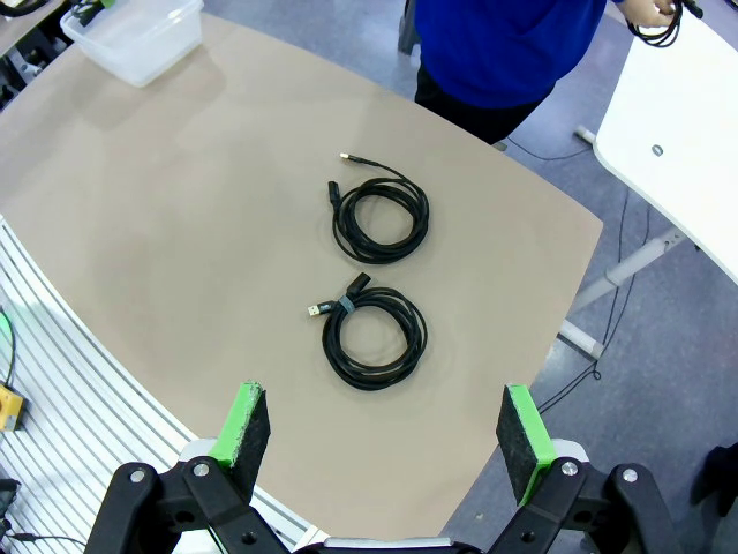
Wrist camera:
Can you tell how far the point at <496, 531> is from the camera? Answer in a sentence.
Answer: Looking through the camera, the point at <496, 531> is about 49.5in away.
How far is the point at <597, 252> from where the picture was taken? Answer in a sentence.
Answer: Measured from the camera, the point at <597, 252> is 63.7in away.
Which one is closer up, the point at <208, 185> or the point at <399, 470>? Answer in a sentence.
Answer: Of the point at <208, 185> and the point at <399, 470>, the lower depth value goes to the point at <399, 470>.
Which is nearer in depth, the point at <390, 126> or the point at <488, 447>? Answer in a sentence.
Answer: Between the point at <390, 126> and the point at <488, 447>, the one that comes first in depth is the point at <488, 447>.
